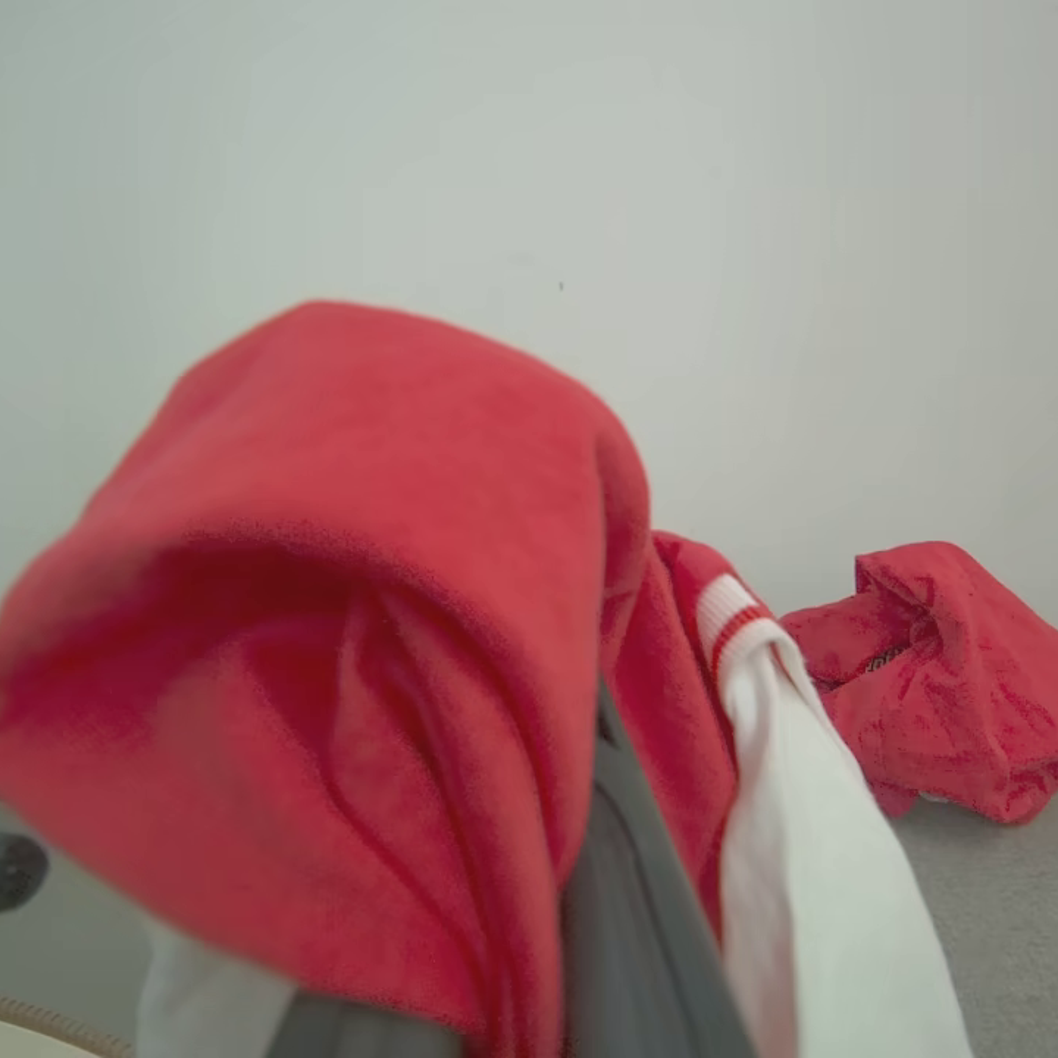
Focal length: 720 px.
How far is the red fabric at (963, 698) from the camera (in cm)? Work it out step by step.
Real size ≈ 14.7 cm
Opposite edges: (857, 565), (1046, 801)
Size in the image = √((1046 - 857)² + (801 - 565)²) = 302 px
Depth = focal length × real size / size in the image = 720 × 14.7 / 302 = 35.0 cm
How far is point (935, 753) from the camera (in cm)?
32.7
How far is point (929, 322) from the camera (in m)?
0.620
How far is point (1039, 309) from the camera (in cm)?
61.4
